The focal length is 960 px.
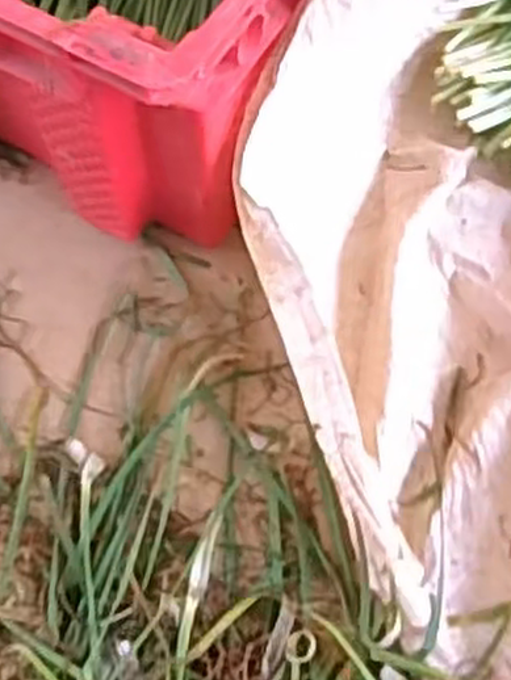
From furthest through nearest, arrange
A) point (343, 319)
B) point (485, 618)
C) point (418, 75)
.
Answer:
point (418, 75)
point (343, 319)
point (485, 618)

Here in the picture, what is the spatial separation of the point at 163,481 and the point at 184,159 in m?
0.254

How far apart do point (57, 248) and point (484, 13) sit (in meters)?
0.474

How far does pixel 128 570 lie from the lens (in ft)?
2.422

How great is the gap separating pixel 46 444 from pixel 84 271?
0.542 feet

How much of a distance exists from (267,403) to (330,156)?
0.221m

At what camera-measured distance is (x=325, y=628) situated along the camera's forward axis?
0.720 m

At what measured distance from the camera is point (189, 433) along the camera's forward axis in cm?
79.4

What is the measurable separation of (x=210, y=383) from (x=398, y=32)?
37.1 centimetres

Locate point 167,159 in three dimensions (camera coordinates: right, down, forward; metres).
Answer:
(-0.069, -0.143, 0.740)

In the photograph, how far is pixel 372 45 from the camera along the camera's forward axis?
83.7 centimetres

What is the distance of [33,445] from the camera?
78.2cm

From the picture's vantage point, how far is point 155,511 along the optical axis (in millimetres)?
762

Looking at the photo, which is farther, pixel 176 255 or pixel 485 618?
pixel 176 255

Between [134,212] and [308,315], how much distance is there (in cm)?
19.6

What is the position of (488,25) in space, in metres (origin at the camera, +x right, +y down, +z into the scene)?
(0.226, -0.306, 0.904)

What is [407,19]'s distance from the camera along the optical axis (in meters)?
0.873

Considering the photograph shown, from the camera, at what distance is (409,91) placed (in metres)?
0.921

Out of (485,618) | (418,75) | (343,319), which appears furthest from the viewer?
(418,75)

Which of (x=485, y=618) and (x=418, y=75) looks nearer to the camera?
(x=485, y=618)

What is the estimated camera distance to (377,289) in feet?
2.766

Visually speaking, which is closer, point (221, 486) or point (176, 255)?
point (221, 486)

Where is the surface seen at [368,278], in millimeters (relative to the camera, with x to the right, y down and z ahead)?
(100, -56, 850)
